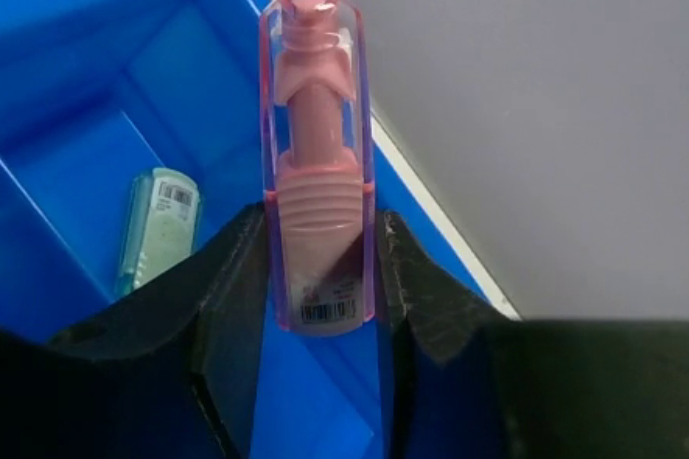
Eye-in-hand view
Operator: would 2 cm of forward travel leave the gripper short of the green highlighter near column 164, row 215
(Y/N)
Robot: Y
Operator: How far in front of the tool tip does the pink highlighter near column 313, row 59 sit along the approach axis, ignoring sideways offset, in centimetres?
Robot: 1.2 cm
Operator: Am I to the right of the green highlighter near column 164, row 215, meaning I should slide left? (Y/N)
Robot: Y
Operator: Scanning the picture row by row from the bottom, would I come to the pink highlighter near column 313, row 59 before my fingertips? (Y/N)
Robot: N
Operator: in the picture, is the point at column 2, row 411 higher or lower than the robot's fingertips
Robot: lower
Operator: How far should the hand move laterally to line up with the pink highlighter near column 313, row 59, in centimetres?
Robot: 0.1 cm to the left
